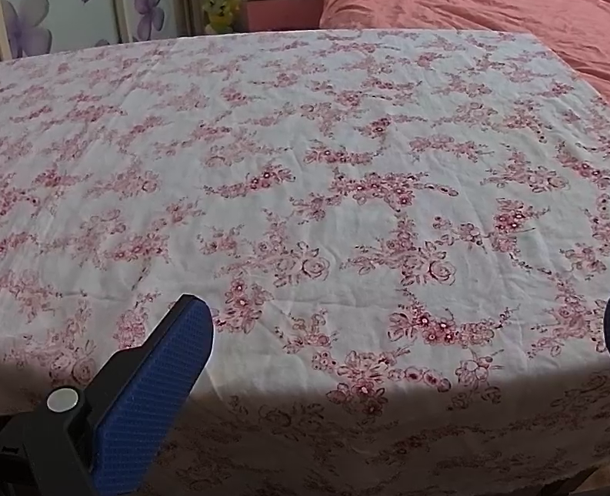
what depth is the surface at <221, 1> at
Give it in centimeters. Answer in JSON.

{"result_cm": 226.8}

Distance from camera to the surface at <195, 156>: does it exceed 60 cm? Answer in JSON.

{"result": false}

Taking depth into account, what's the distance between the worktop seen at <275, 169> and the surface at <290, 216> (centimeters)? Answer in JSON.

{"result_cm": 6.3}

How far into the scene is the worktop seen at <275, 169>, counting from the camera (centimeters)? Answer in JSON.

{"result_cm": 37.7}

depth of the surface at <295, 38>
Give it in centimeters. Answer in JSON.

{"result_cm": 63.6}

